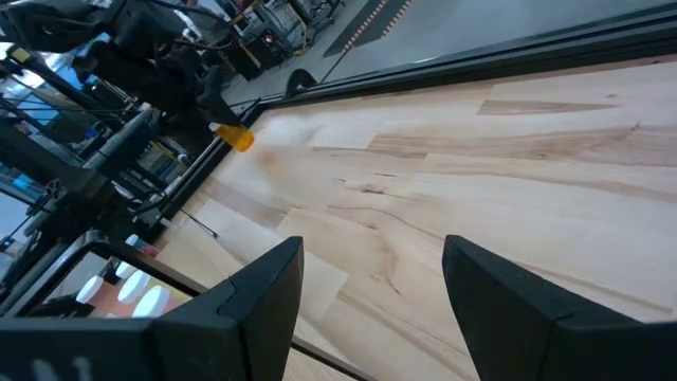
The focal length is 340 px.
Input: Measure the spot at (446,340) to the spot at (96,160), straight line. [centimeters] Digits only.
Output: 105.3
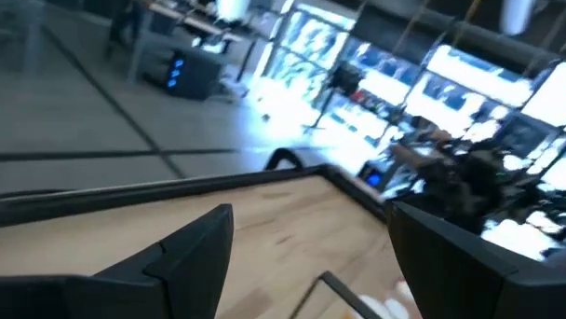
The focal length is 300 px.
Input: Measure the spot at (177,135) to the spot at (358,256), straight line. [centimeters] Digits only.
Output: 214.1
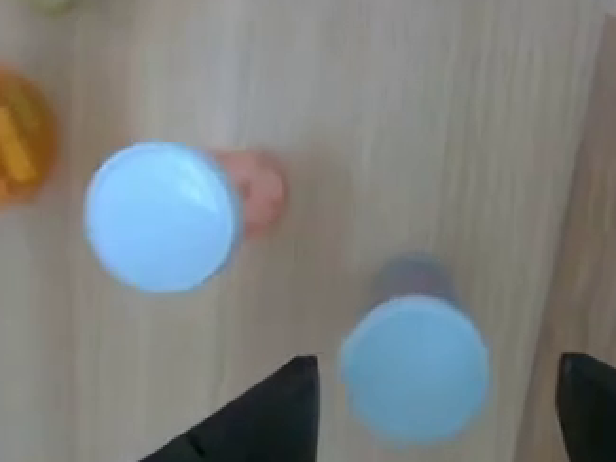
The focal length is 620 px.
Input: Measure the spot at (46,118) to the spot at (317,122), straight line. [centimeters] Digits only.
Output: 7.6
